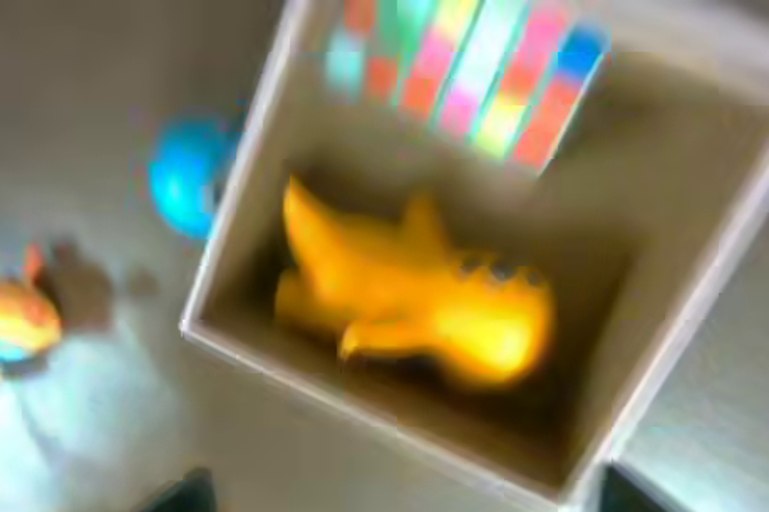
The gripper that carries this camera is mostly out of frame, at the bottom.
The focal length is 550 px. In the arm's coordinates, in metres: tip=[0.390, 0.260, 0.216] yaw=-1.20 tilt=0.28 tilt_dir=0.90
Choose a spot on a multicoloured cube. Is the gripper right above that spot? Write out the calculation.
Multicoloured cube: at (464, 57)
Spot straight below the gripper: (444, 311)
Error right in the image ≈ 0.005 m
Error up in the image ≈ 0.111 m
Image right, in the arm's axes = (cos(yaw), sin(yaw)) = (cos(-1.20), sin(-1.20)) = (0.362, -0.932)
Image up, in the arm's axes = (-sin(yaw), cos(yaw)) = (0.932, 0.362)
Move = error right * image right + error up * image up = 0.005 * (0.362, -0.932) + 0.111 * (0.932, 0.362) = (0.105, 0.036) m
Target = tip + move = (0.390, 0.260) + (0.105, 0.036) = (0.495, 0.296) m
Length of the move = sqrt(0.105^2 + 0.036^2) = 0.111 m
Lined up (within 0.02 m)? 0.111 >= 0.02, so no
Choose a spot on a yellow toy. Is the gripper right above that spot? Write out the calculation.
Yellow toy: at (414, 291)
Spot straight below the gripper: (444, 311)
Error right in the image ≈ -0.014 m
Error up in the image ≈ 0.008 m
Image right, in the arm's axes = (cos(yaw), sin(yaw)) = (cos(-1.20), sin(-1.20)) = (0.362, -0.932)
Image up, in the arm's axes = (-sin(yaw), cos(yaw)) = (0.932, 0.362)
Move = error right * image right + error up * image up = -0.014 * (0.362, -0.932) + 0.008 * (0.932, 0.362) = (0.002, 0.016) m
Target = tip + move = (0.390, 0.260) + (0.002, 0.016) = (0.392, 0.276) m
Length of the move = sqrt(0.002^2 + 0.016^2) = 0.016 m
Lined up (within 0.02 m)? 0.016 < 0.02, so yes
